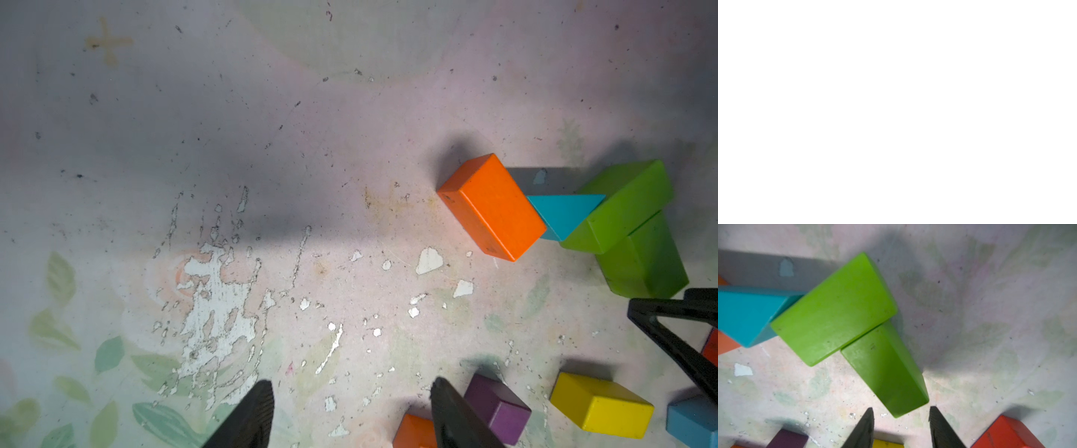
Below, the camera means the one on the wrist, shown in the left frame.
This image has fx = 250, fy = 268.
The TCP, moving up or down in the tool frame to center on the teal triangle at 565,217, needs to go 2.5 cm up.
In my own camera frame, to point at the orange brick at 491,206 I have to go up.
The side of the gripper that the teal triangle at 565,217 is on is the right.
